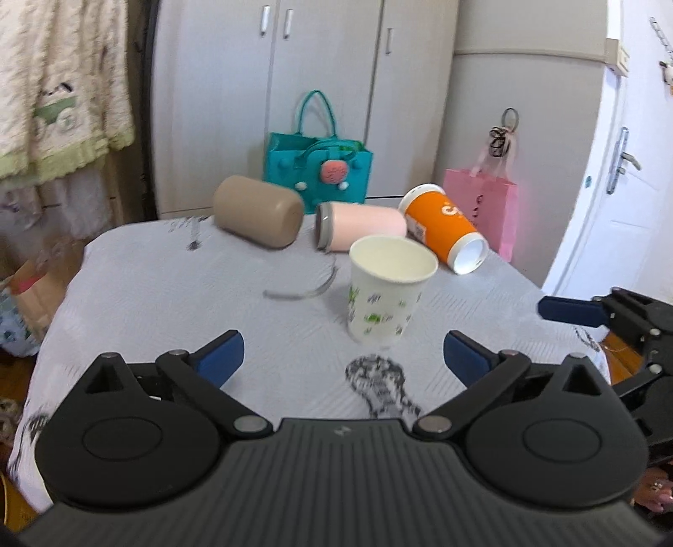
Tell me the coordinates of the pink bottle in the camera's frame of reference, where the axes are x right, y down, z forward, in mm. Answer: (2, -41, 375)
